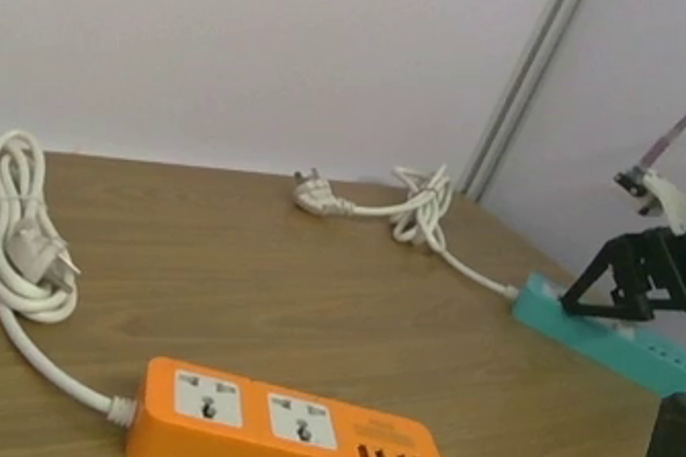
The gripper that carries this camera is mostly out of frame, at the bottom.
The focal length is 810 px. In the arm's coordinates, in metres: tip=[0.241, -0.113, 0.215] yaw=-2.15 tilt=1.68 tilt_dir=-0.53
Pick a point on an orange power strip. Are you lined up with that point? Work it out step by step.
Orange power strip: pixel (222, 429)
Going straight down, the gripper lands: below the picture
Gap right in the picture ≈ 0.039 m
Gap up in the picture ≈ 0.233 m
Picture right, in the arm's axes = (cos(yaw), sin(yaw)) = (cos(-2.15), sin(-2.15)) = (-0.547, -0.837)
Picture up, in the arm's axes = (-sin(yaw), cos(yaw)) = (0.837, -0.547)
Move = gap right * picture right + gap up * picture up = 0.039 * (-0.547, -0.837) + 0.233 * (0.837, -0.547) = (0.174, -0.160) m
Target = tip + move = (0.241, -0.113) + (0.174, -0.160) = (0.415, -0.273) m
Distance to move = sqrt(0.174^2 + (-0.160)^2) = 0.236 m
Lined up (within 0.02 m)? 0.236 >= 0.02, so no
